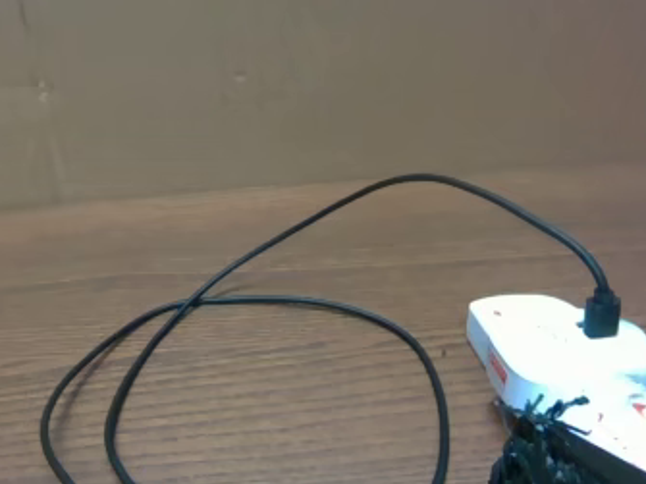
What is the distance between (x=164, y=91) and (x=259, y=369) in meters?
0.314

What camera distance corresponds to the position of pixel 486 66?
24.36 inches

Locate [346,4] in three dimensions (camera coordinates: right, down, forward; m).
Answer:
(0.019, -0.215, 0.571)

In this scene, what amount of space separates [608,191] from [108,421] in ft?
1.578

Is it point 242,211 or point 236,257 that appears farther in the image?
point 242,211

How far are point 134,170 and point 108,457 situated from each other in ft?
1.172

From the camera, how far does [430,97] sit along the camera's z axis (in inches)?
24.61

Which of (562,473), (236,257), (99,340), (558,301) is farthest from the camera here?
(236,257)

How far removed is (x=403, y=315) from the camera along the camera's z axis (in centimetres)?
44.3

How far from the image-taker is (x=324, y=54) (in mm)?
590

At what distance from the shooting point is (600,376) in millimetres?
313

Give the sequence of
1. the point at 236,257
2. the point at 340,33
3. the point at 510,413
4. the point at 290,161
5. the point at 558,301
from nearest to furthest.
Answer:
1. the point at 510,413
2. the point at 558,301
3. the point at 236,257
4. the point at 340,33
5. the point at 290,161

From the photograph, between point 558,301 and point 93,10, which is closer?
point 558,301

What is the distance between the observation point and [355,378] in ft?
1.262

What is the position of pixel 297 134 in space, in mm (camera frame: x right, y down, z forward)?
(-26, -107, 621)

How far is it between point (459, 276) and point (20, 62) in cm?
43.2

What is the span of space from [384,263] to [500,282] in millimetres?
82

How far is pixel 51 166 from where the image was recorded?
59.6 cm

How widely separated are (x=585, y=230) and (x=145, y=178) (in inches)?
15.60

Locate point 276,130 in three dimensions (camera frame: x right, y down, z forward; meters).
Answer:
(-0.047, -0.111, 0.617)

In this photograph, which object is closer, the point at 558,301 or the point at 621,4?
the point at 558,301

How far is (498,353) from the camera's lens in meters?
0.334

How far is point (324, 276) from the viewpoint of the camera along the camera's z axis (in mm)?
486
